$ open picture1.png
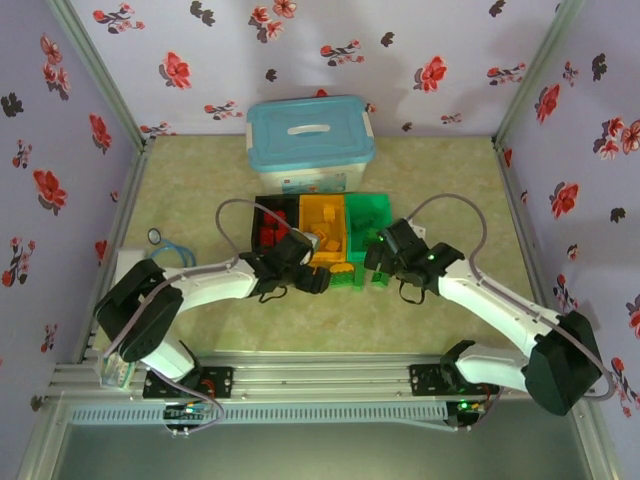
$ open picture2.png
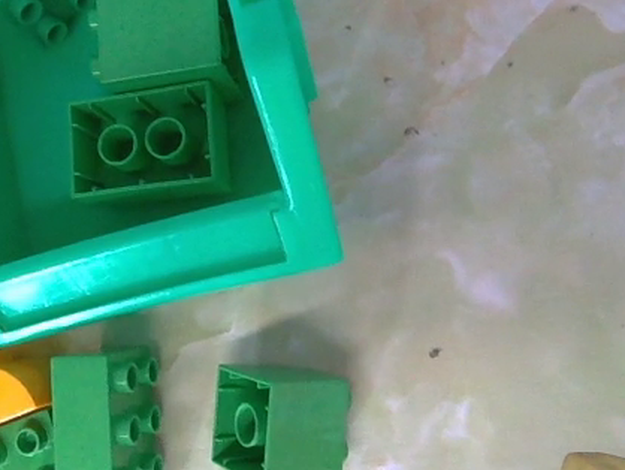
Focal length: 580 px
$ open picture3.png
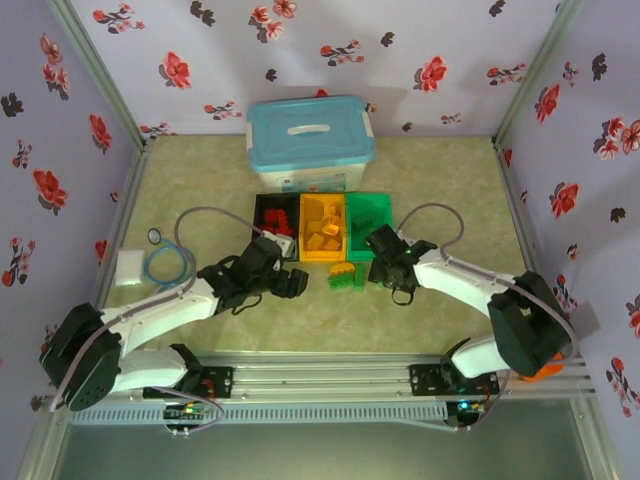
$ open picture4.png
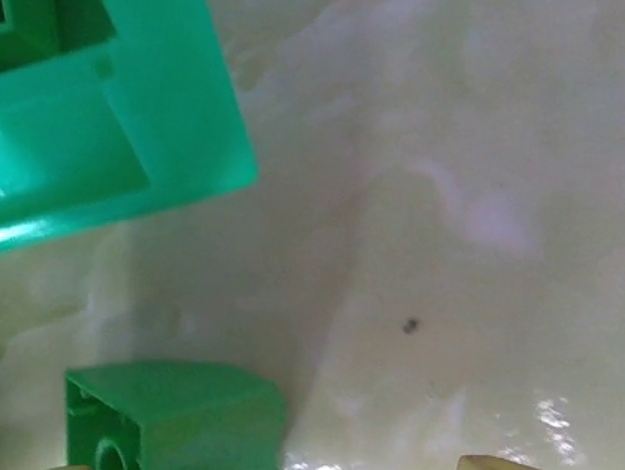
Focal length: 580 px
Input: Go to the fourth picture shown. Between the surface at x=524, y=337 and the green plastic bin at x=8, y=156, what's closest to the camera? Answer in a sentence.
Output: The closer one is the green plastic bin at x=8, y=156.
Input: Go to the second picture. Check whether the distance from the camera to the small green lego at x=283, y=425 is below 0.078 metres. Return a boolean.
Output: False
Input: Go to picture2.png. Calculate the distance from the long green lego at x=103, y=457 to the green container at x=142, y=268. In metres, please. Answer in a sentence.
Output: The distance is about 0.058 metres.
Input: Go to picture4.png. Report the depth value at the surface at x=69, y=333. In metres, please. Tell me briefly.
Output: About 0.119 metres.
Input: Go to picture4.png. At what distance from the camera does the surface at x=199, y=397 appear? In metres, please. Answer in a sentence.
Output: It's 0.100 metres away.
